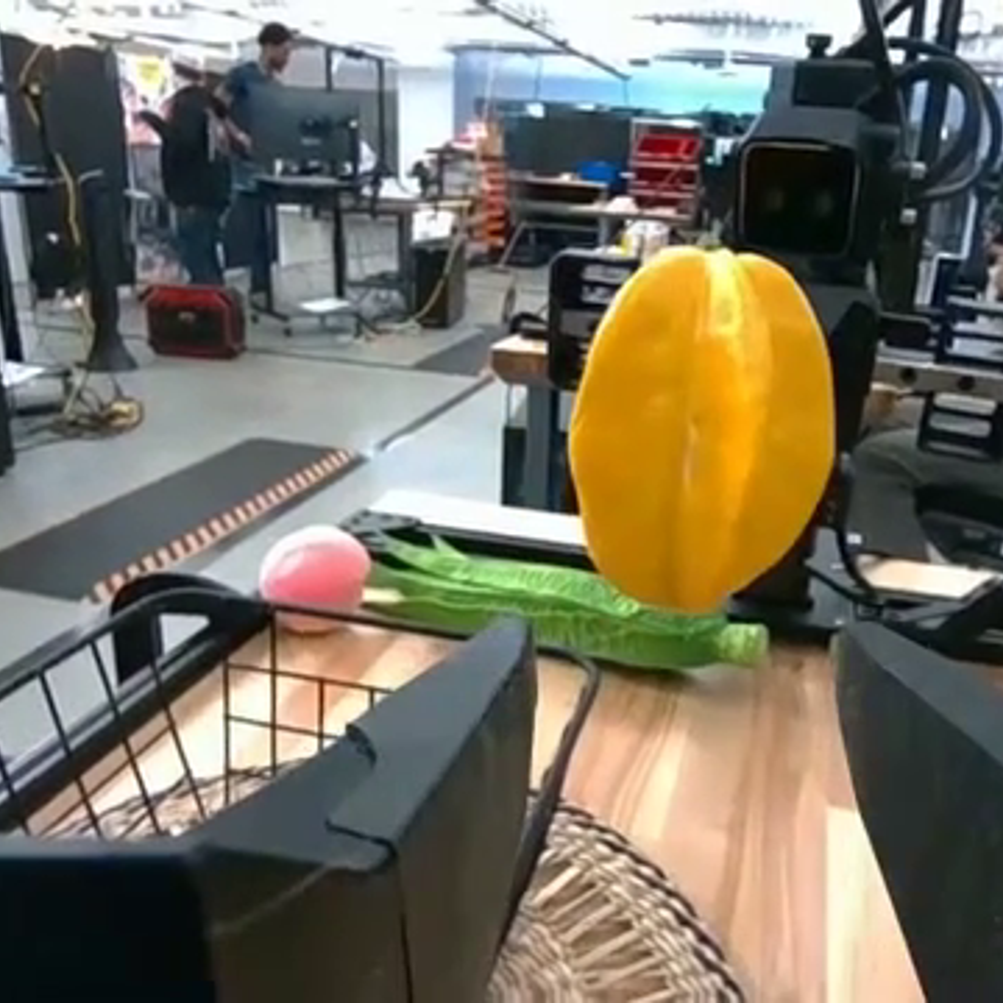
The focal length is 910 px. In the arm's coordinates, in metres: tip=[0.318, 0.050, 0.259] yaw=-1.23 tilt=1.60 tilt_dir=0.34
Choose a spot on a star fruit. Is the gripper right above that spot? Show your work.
Star fruit: at (697, 419)
Spot straight below the gripper: below the image
Gap right in the image ≈ 0.002 m
Gap up in the image ≈ 0.064 m
Image right, in the arm's axes = (cos(yaw), sin(yaw)) = (cos(-1.23), sin(-1.23)) = (0.334, -0.942)
Image up, in the arm's axes = (-sin(yaw), cos(yaw)) = (0.942, 0.334)
Move = gap right × image right + gap up × image up = 0.002 × (0.334, -0.942) + 0.064 × (0.942, 0.334) = (0.061, 0.019) m
Target = tip + move = (0.318, 0.050) + (0.061, 0.019) = (0.379, 0.069) m
Distance to move = √(0.061² + 0.019²) = 0.064 m
Lined up (within 0.02 m)? 0.064 ≥ 0.02, so no
